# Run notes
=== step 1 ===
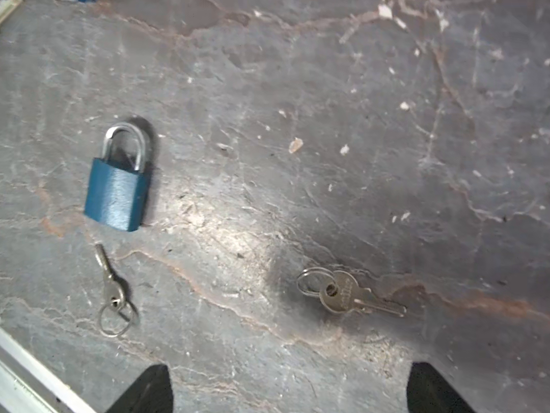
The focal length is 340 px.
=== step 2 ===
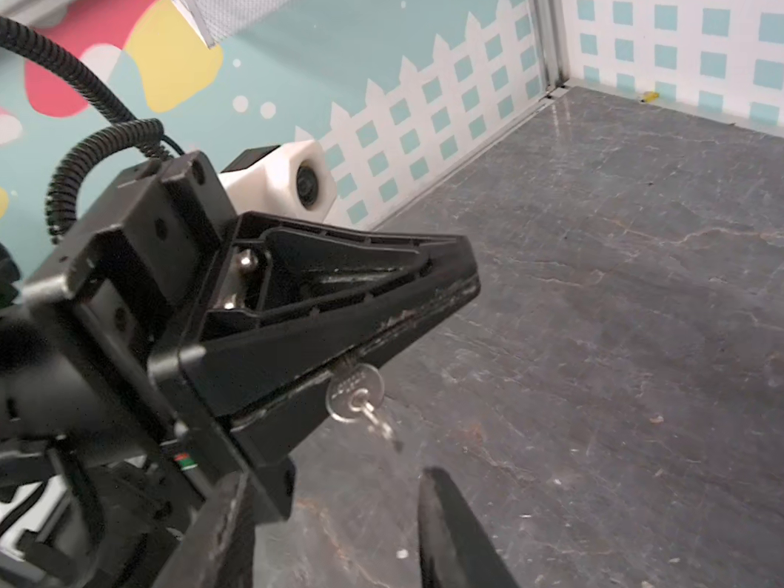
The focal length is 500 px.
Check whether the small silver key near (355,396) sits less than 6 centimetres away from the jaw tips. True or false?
True.
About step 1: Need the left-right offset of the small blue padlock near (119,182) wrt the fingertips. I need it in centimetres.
7.0 centimetres to the left.
